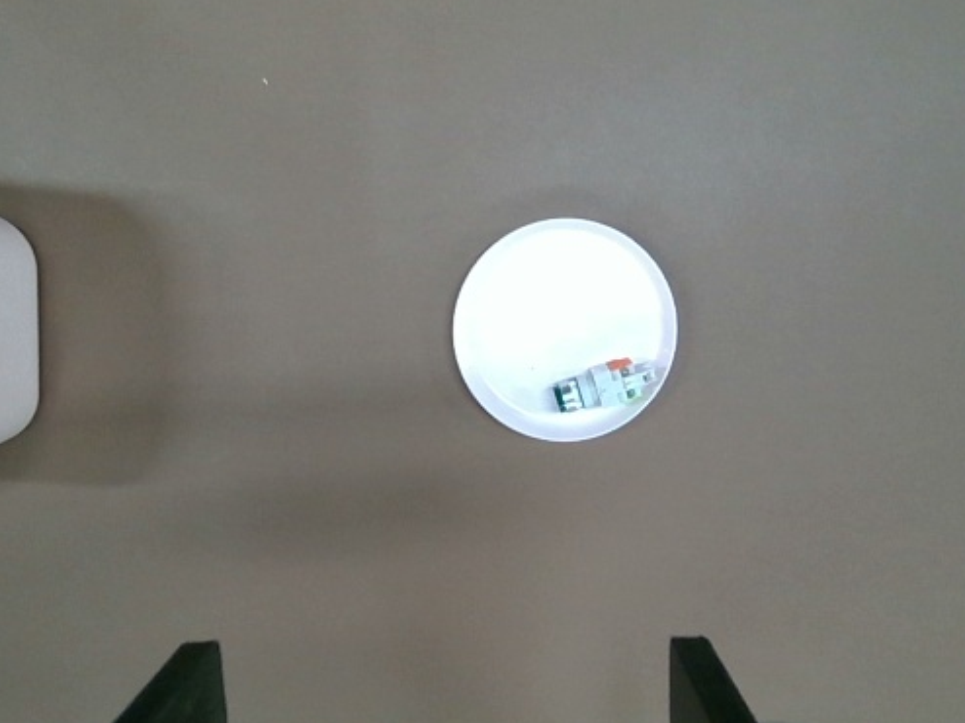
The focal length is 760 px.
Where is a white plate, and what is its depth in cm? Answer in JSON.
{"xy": [563, 297], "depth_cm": 63.3}
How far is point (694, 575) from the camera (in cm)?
67.4
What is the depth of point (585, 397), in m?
0.622
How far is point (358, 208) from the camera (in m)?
0.631
